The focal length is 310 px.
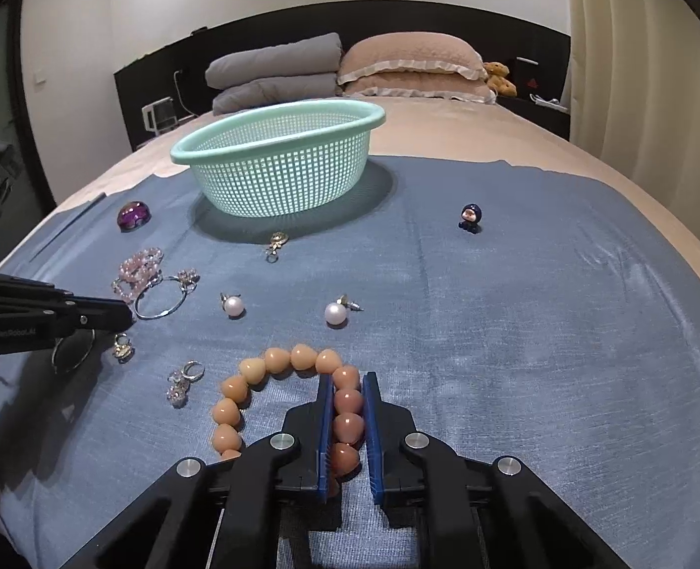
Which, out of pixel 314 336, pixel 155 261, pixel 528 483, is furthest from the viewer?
pixel 155 261

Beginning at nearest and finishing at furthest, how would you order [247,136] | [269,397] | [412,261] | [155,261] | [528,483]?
[528,483] → [269,397] → [412,261] → [155,261] → [247,136]

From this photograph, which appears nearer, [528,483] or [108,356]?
[528,483]

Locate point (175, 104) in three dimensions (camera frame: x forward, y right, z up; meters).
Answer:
(1.443, -1.084, 1.166)

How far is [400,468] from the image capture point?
65mm

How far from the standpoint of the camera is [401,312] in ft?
0.519

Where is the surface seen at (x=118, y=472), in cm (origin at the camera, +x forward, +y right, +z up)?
(8.5, -10.3, -8.1)

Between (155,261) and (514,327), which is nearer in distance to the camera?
(514,327)

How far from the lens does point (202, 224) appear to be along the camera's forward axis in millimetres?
253

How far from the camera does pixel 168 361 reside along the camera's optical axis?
14.1 cm

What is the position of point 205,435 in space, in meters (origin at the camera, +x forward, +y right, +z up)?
(0.106, -0.061, -0.063)

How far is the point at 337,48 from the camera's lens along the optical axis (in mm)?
1016

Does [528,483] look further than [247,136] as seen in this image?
No

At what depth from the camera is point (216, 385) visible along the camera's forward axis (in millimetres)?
129

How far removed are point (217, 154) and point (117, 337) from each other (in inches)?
5.49

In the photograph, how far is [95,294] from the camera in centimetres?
18.7

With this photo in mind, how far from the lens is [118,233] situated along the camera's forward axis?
10.45 inches

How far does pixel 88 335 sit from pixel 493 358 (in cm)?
25.3

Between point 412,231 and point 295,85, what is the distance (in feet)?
4.019

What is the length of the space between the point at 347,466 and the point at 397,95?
1.363m

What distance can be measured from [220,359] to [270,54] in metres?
1.387

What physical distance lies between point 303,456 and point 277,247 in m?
0.166

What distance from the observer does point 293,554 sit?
0.230 ft
